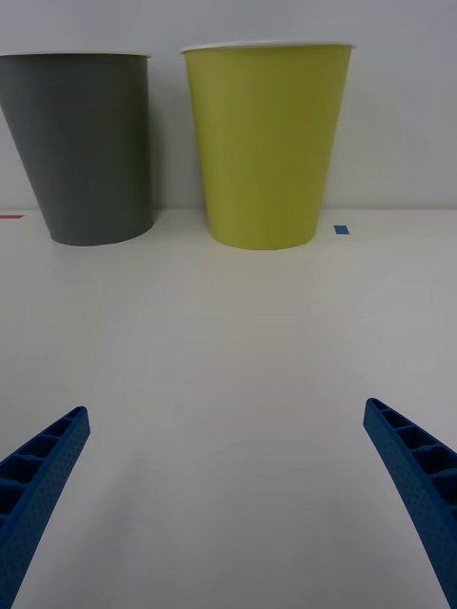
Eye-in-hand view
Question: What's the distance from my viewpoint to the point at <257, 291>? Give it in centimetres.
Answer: ~40.4 centimetres.

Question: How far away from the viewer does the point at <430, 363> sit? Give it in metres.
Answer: ~0.297 metres.

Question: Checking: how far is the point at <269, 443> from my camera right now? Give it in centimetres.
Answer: ~23.6 centimetres.

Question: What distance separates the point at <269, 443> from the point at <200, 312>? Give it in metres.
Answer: ~0.165 metres.

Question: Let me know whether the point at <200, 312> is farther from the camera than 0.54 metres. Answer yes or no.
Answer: No.

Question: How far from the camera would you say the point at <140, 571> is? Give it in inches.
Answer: ~6.9 inches.

